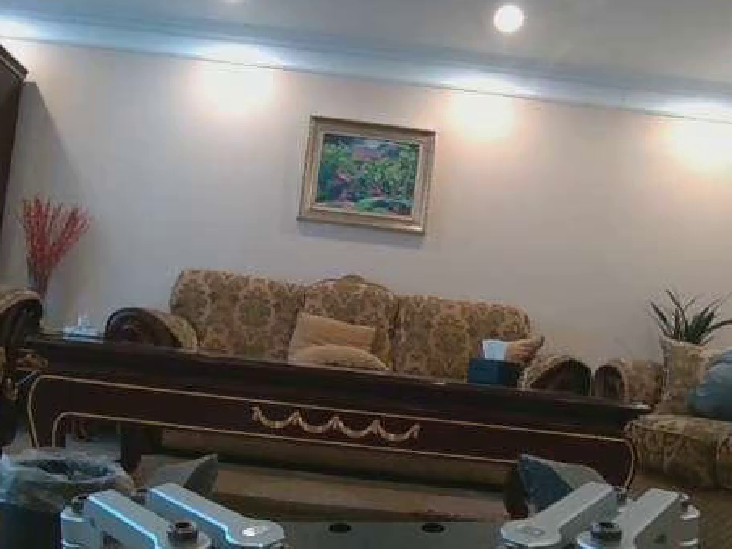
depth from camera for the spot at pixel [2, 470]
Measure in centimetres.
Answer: It's 115.7 centimetres away.
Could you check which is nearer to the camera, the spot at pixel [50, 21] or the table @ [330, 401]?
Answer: the table @ [330, 401]
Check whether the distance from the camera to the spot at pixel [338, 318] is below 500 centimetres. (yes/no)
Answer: yes
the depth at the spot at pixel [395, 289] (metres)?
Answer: Around 4.023 metres.
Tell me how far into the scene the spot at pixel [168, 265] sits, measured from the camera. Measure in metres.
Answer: Looks like 3.945 metres.
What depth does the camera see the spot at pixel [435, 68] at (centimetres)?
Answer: The depth is 423.7 centimetres.
